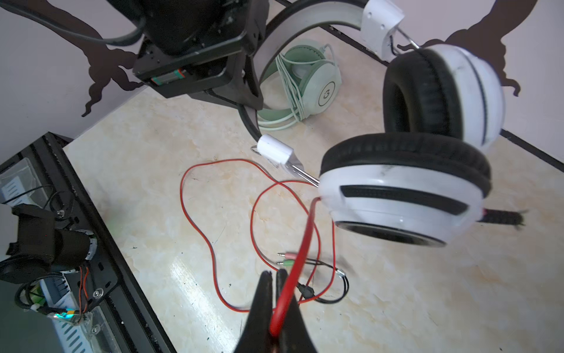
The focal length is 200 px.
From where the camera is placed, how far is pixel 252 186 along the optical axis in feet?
1.34

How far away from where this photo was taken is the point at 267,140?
0.17 meters

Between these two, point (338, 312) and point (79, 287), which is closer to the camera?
point (338, 312)

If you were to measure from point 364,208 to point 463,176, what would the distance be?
0.05 meters

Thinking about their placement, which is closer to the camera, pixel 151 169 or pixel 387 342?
pixel 387 342

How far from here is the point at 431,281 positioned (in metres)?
0.33

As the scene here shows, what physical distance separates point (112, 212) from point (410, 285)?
1.875ft

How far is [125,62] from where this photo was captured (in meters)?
0.52

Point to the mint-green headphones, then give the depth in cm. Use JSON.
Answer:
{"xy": [317, 88], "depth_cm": 38.5}

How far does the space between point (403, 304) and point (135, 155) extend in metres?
0.59

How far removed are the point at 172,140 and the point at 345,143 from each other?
17.29 inches

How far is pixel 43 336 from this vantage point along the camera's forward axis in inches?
12.97

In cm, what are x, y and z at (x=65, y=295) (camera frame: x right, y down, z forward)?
(-36.8, 21.2, 35.0)

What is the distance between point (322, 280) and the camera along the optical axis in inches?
13.34

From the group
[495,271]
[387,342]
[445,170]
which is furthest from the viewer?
[495,271]

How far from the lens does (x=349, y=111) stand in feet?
1.51

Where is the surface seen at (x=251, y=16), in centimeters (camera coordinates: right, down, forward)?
(-1.4, -8.9, 12.5)

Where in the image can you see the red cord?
[300, 254]

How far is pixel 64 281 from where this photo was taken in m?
0.36
